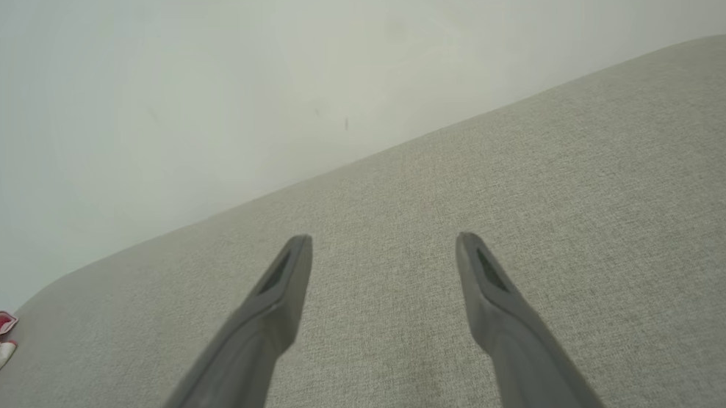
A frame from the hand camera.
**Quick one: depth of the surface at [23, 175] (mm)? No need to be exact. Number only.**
686

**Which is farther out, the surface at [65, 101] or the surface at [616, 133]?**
surface at [65, 101]

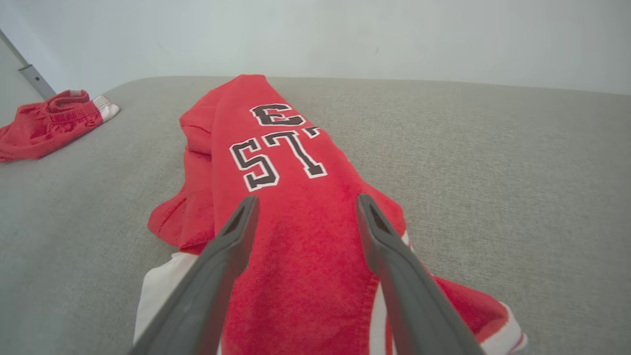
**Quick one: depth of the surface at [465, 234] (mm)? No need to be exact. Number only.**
177

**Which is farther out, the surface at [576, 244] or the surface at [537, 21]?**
surface at [537, 21]

